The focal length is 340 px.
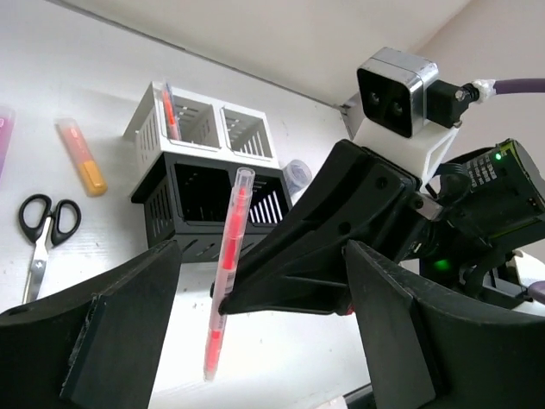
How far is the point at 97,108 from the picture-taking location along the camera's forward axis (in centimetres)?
52.0

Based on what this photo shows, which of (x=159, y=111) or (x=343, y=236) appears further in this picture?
(x=159, y=111)

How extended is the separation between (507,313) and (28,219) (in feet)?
1.545

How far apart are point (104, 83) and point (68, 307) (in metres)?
0.567

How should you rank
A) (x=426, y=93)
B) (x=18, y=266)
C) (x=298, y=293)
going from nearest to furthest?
(x=426, y=93), (x=298, y=293), (x=18, y=266)

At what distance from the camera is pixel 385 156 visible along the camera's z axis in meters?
0.211

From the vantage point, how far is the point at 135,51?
619 mm

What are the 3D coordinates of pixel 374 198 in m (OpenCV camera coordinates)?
(0.057, -0.004, 0.188)

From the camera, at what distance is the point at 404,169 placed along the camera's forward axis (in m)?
0.203

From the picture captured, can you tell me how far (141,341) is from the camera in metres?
0.107

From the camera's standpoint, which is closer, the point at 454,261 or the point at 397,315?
the point at 397,315

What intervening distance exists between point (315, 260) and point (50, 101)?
0.478m

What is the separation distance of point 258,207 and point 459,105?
38.6cm

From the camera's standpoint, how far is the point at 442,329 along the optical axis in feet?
0.208

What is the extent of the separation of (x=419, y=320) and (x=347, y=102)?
107.2 cm

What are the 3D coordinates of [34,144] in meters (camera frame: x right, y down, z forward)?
(-0.310, -0.078, 0.440)

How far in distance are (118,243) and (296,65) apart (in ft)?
2.024

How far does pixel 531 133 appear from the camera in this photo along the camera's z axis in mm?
704

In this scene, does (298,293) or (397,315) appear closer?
(397,315)

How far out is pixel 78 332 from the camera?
0.073m

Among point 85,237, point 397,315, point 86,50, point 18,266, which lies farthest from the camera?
point 86,50

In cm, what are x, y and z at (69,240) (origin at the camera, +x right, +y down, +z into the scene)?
(-25.1, 4.4, 41.5)

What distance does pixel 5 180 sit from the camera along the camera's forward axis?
1.316 feet
